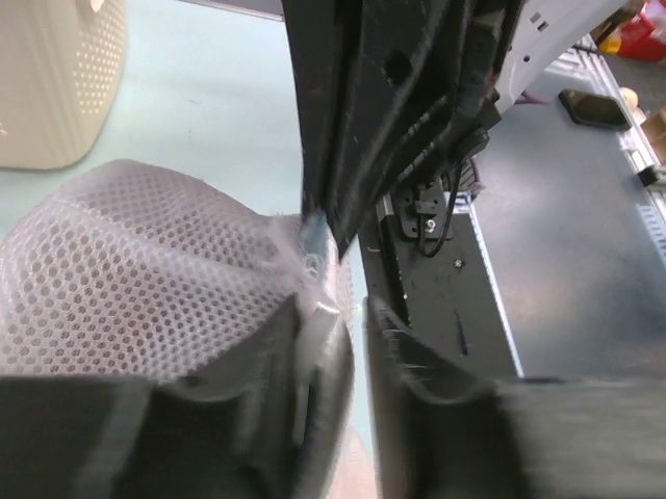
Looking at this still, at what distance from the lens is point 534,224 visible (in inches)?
21.68

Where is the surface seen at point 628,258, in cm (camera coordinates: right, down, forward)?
(42.6, 0.9, 58.8)

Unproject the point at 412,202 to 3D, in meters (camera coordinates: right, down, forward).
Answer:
(0.089, -0.059, 0.478)

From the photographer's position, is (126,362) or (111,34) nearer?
(126,362)

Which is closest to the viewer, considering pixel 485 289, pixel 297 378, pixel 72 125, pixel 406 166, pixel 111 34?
pixel 297 378

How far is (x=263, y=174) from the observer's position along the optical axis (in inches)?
17.37

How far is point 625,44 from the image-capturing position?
2616mm

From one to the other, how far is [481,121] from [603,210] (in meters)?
0.365

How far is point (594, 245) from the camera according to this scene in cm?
57.4

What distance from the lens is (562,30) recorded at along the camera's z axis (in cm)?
33.7

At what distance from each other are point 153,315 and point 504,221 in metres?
0.488

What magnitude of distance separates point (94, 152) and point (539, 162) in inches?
23.08

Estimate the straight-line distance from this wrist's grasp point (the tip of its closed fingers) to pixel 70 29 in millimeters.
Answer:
281

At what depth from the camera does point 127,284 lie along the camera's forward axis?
5.73 inches

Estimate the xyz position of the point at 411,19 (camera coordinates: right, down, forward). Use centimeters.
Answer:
(1.8, -5.7, 9.9)

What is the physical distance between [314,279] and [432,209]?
1.212 ft

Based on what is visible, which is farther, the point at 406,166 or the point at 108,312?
the point at 406,166

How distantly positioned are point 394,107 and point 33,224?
0.136m

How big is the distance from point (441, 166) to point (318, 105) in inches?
14.07

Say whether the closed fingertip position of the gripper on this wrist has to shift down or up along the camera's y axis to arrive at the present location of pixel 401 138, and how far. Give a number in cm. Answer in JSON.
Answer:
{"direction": "up", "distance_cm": 5.8}

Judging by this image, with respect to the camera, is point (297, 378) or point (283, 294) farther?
point (283, 294)

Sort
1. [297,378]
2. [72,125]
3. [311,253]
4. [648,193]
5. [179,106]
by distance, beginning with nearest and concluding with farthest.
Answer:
1. [297,378]
2. [311,253]
3. [72,125]
4. [179,106]
5. [648,193]

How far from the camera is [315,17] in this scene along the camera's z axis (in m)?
0.110

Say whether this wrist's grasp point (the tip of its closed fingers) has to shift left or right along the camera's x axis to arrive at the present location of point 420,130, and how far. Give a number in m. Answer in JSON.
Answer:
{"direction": "right", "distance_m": 0.036}

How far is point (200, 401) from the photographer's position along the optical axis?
0.044 metres

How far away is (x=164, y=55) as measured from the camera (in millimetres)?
461

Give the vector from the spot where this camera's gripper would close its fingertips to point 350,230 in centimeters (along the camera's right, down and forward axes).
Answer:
(0.7, -2.6, 0.3)
